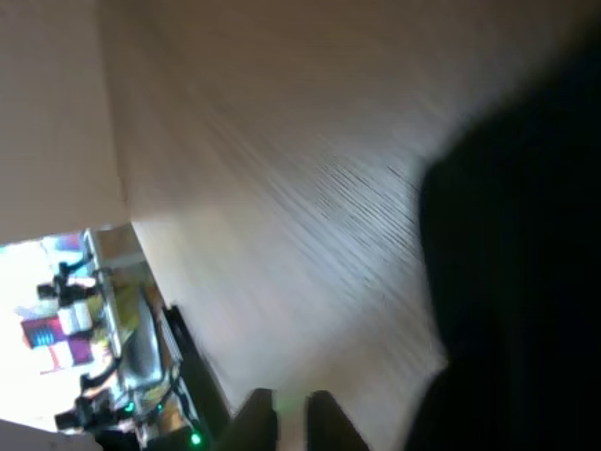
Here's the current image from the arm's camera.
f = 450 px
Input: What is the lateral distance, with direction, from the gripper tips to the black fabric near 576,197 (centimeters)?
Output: Probably 7.0 centimeters right.
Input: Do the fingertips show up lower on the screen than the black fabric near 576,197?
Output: Yes.
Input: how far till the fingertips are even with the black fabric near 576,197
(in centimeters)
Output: About 3.2 centimeters along the axis.
